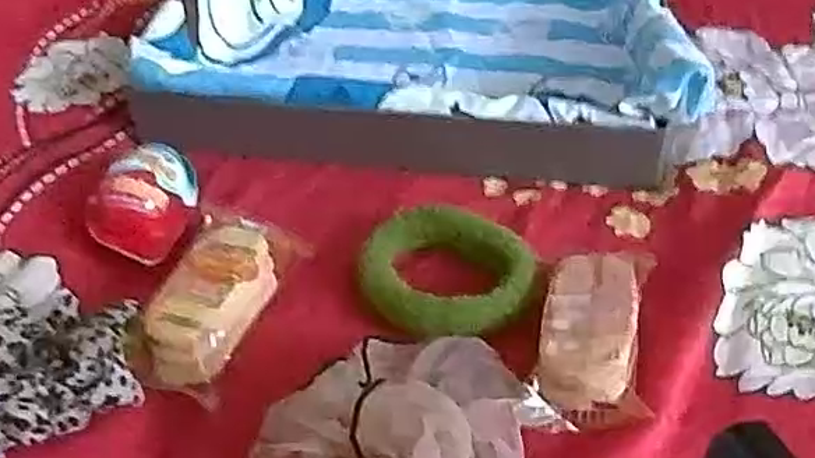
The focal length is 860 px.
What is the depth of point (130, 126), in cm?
50.4
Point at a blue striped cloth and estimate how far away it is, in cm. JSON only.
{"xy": [434, 18], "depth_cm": 56.8}
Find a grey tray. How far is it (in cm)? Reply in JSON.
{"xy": [406, 140], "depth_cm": 45.1}
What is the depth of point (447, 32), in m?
0.553
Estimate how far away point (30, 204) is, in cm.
45.3
